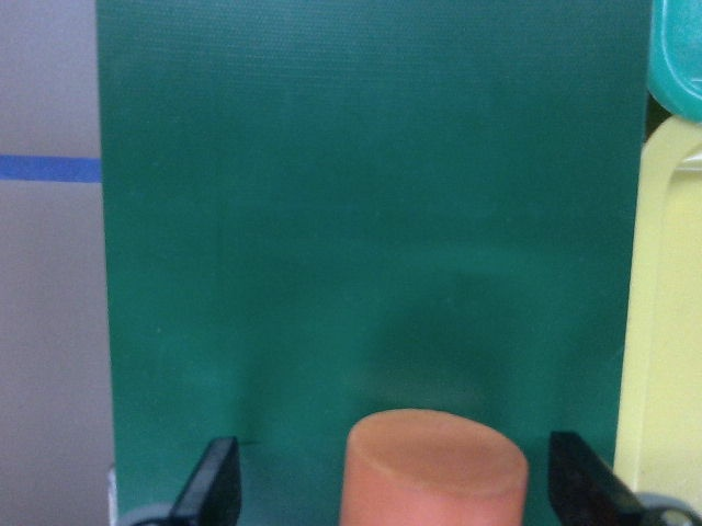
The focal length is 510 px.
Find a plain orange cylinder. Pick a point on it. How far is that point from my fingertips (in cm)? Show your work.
Where the fingertips would meet: pixel (390, 446), depth ≈ 16.0 cm
Plain orange cylinder: pixel (422, 466), depth ≈ 12.8 cm
Forward = object depth - fingertip depth = 12.8 - 16.0 = -3.2 cm
Right of the fingertips ≈ 0.6 cm
Down from the fingertips ≈ -0.7 cm
Total distance = √(forward² + right² + down²) = √((-3.2)² + 0.6² + (-0.7)²) = 3.3 cm
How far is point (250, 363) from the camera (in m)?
0.149
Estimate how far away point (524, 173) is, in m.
0.143
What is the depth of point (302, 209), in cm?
14.3
